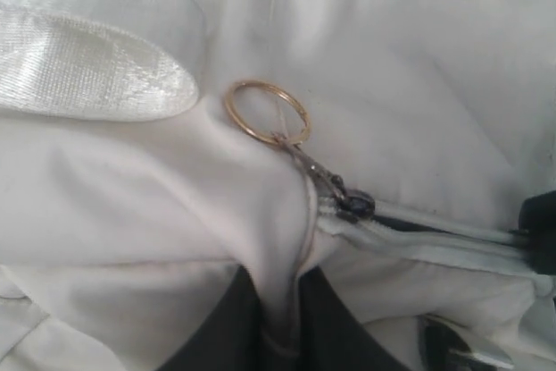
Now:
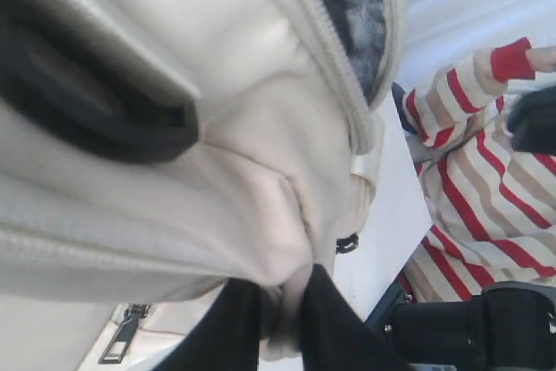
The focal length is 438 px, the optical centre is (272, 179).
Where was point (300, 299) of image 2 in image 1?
on the gripper
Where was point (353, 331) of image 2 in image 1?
on the gripper
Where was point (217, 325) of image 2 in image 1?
on the gripper
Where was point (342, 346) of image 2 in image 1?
on the gripper
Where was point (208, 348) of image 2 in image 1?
on the gripper
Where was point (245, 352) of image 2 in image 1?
on the gripper
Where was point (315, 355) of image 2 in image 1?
on the gripper
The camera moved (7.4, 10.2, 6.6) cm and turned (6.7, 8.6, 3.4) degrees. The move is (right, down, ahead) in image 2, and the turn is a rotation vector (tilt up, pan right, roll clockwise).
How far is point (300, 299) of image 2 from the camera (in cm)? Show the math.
Same point in image 1: it moves with the camera, so can't triangulate
Depth by eye ~ 10.2 cm
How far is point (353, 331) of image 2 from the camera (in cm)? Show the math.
Same point in image 1: it moves with the camera, so can't triangulate
Depth by eye ~ 8.3 cm
